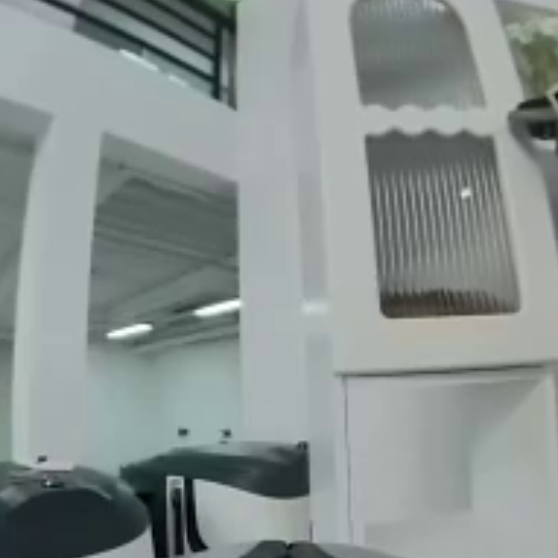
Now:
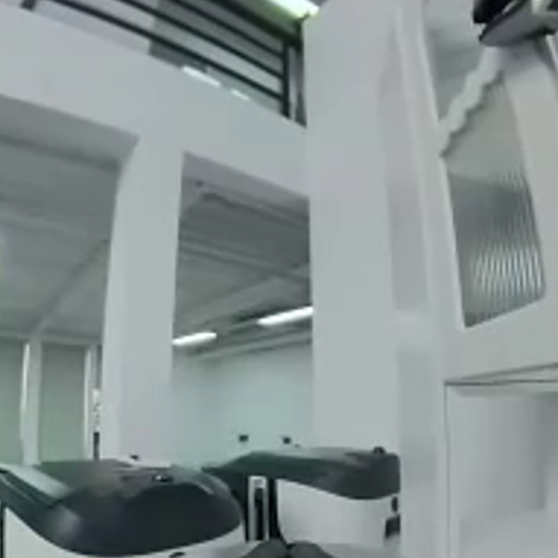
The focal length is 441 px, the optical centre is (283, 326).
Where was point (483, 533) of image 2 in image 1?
[400, 540]
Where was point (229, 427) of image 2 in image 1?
[170, 423]
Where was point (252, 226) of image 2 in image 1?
[185, 214]
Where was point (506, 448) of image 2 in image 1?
[437, 440]
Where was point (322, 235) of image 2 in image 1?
[248, 222]
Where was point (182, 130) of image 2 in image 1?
[103, 110]
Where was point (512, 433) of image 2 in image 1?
[436, 428]
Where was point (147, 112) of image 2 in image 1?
[66, 91]
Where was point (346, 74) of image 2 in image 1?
[271, 54]
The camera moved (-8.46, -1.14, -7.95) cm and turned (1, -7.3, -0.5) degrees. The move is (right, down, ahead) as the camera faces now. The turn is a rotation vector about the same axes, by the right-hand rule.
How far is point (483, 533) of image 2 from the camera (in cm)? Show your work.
Match in image 1: (400, 540)
Lens distortion: too large to triangulate
Estimated depth ≈ 65.6 cm
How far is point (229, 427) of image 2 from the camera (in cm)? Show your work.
Match in image 1: (170, 423)
Lens distortion: small
Without the rotation = (170, 423) rotated by (-1, 7.3, 0.5) degrees = (227, 428)
Parallax in x = 227 − 229 = -2 px, too small to triangulate
Estimated depth ≈ 588.3 cm
